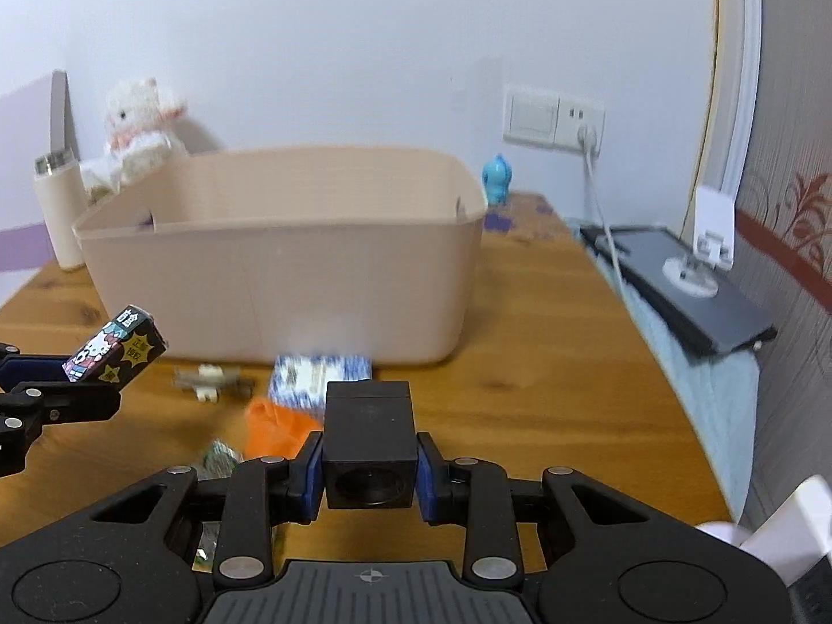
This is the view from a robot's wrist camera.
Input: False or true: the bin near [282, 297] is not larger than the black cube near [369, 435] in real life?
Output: false
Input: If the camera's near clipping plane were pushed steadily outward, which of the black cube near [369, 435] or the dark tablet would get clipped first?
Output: the black cube
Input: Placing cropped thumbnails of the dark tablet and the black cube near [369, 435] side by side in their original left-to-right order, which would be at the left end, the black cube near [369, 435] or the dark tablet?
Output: the black cube
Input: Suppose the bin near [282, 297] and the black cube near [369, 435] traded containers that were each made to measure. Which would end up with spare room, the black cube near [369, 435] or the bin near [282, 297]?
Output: the black cube
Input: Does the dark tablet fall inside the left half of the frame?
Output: no
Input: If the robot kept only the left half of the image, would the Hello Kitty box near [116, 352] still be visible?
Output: yes
